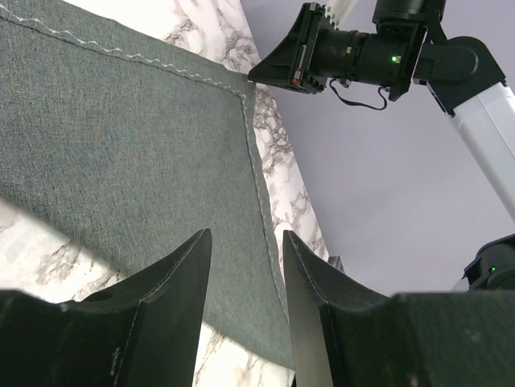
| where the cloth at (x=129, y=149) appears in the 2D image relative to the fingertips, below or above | above |
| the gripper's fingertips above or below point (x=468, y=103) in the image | below |
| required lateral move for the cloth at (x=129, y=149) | left |
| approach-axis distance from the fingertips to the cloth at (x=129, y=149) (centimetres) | 13.3 |
